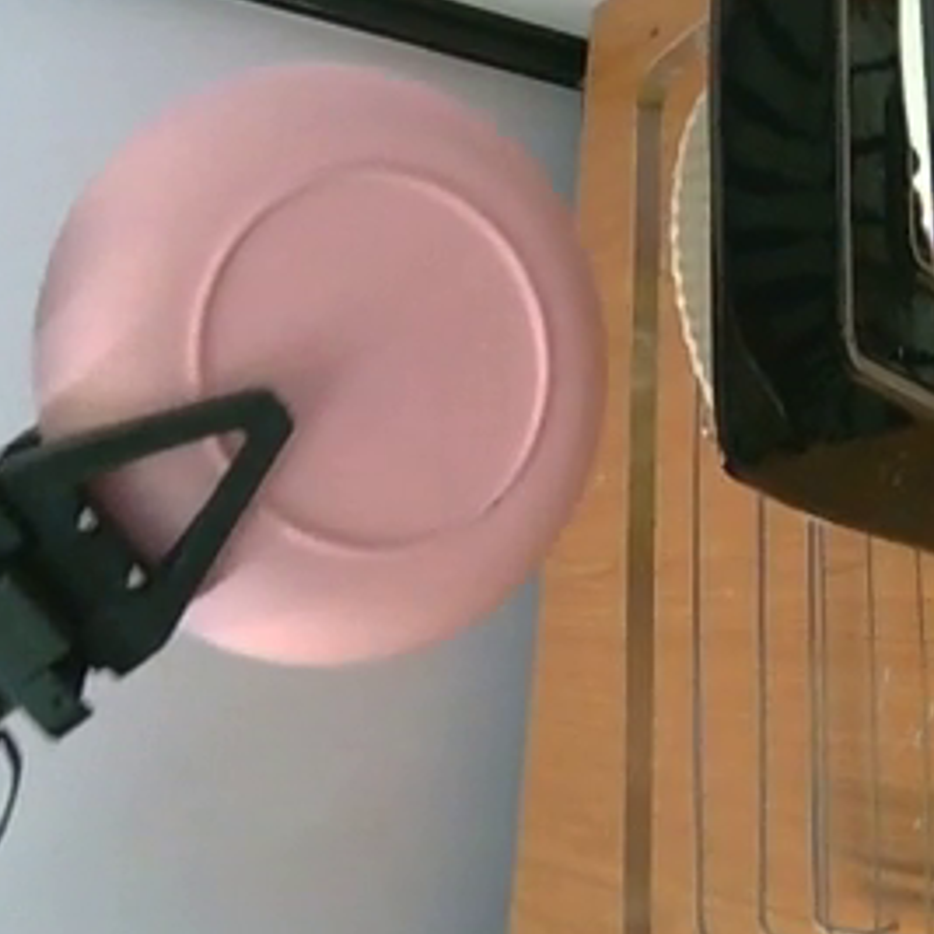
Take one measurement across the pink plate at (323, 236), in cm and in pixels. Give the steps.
Actual size ≈ 18.4 cm
Edges: (162, 121), (505, 594)
Size in the image = √((505 - 162)² + (594 - 121)²) = 584 px
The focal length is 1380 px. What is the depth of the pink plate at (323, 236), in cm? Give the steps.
Depth = focal length × actual size / size in the image = 1380 × 18.4 / 584 = 43.5 cm
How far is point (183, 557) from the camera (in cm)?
38.9
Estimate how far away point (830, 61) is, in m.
0.375
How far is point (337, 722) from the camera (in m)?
0.912
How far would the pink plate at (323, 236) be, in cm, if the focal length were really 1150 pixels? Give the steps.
Depth = focal length × actual size / size in the image = 1150 × 18.4 / 584 = 36.2 cm
